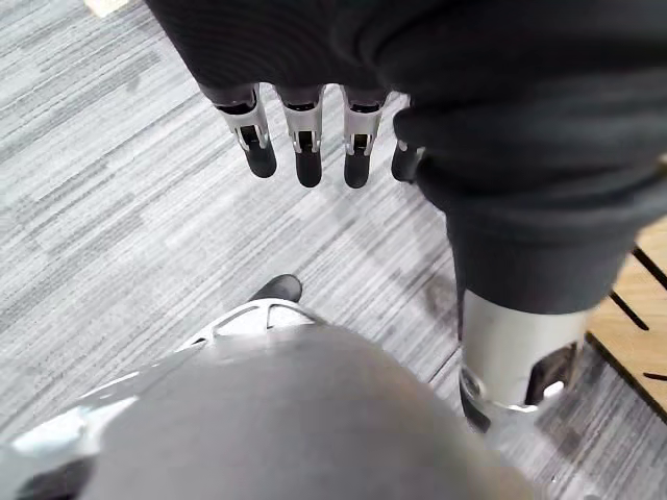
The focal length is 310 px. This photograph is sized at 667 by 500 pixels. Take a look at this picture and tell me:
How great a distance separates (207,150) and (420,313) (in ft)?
1.794

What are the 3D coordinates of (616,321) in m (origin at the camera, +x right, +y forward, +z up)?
(0.495, 0.570, -0.111)

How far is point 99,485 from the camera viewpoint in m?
0.097

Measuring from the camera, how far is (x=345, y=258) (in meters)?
0.643

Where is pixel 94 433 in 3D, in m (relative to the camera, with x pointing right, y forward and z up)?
(-0.102, 0.129, -0.072)

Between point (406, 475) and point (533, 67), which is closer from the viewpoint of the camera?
point (533, 67)

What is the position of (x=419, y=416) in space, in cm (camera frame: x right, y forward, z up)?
(2.6, 10.8, -5.3)

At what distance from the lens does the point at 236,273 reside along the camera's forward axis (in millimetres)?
605

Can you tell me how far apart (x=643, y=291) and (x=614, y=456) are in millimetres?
419

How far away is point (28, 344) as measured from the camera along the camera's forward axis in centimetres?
52.8

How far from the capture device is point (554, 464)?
2.092 feet

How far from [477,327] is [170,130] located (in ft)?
2.403

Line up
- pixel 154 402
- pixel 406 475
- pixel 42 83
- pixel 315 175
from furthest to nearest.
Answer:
pixel 42 83, pixel 315 175, pixel 154 402, pixel 406 475

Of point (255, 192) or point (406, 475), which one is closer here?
point (406, 475)

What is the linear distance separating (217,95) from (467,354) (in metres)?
0.115

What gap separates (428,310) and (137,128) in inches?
27.32

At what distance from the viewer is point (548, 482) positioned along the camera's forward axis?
0.629 m

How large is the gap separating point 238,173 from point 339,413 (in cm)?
62.2

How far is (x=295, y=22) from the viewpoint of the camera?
6.9 cm

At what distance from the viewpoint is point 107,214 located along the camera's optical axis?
1.935ft

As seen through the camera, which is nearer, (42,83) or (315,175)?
(315,175)

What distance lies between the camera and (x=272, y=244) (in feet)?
2.056

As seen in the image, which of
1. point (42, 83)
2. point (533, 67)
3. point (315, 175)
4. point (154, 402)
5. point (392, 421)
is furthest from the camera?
point (42, 83)
